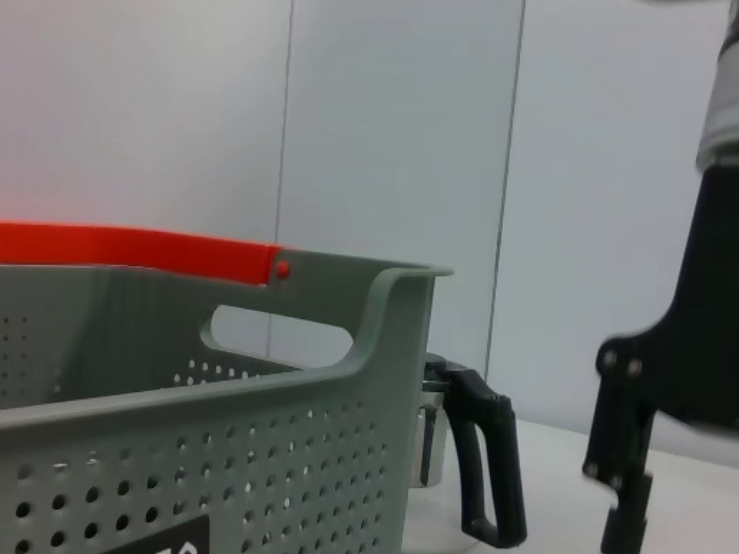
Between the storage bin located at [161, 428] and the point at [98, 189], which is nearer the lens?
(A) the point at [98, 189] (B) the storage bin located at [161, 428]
(B) the storage bin located at [161, 428]
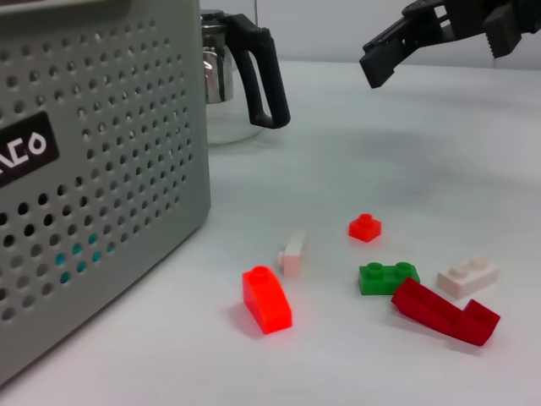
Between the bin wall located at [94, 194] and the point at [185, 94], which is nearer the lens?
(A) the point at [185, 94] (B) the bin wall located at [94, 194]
(B) the bin wall located at [94, 194]
